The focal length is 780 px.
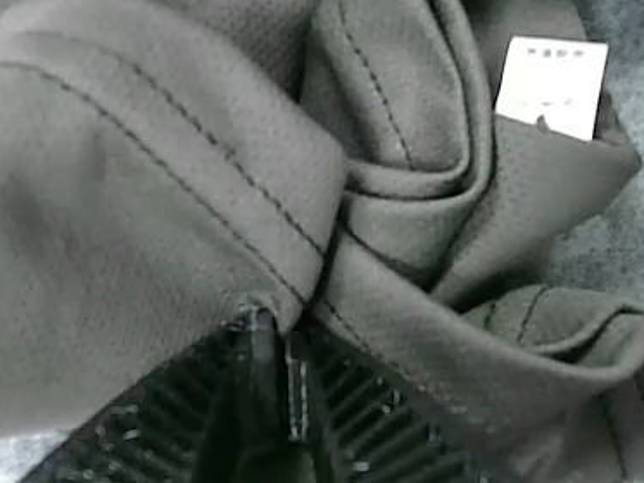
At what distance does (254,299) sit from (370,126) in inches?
1.41

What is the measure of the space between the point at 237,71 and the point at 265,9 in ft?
0.057

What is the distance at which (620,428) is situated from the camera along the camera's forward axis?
133mm

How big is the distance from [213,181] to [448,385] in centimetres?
4.9

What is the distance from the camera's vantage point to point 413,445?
0.097 meters

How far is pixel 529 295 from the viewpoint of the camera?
13.2 cm

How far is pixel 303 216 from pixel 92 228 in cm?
3.3

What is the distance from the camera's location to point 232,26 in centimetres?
13.5

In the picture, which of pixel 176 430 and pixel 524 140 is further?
pixel 524 140

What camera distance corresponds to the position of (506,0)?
0.475ft

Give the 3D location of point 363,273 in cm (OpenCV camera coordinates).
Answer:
(0.7, 0.5, 12.8)

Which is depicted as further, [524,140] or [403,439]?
[524,140]

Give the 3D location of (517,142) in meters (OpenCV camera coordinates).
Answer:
(0.033, -0.017, 0.131)

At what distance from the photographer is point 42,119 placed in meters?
0.113

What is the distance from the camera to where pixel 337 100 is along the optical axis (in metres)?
0.141

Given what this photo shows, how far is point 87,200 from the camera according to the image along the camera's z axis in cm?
12.0

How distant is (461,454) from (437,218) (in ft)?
0.147

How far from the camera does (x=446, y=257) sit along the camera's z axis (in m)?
0.133

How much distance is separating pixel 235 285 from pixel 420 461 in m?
0.046

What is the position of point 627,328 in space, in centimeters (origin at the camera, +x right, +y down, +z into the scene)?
(4.8, 1.4, 12.6)
